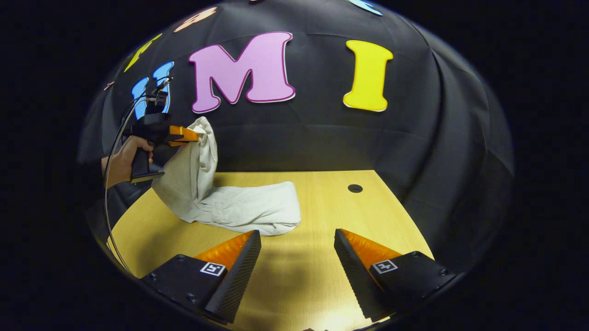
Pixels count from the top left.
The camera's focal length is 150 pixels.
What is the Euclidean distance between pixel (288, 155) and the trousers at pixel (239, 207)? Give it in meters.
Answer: about 0.278 metres
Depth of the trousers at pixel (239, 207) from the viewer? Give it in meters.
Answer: about 0.428 metres
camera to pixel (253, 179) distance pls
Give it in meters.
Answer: about 0.586 metres
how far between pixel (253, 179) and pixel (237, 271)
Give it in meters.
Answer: about 0.536 metres
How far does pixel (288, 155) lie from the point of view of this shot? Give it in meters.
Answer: about 0.555 metres
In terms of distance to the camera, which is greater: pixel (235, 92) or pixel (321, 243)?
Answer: pixel (235, 92)
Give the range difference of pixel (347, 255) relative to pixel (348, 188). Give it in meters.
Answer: about -0.397 metres
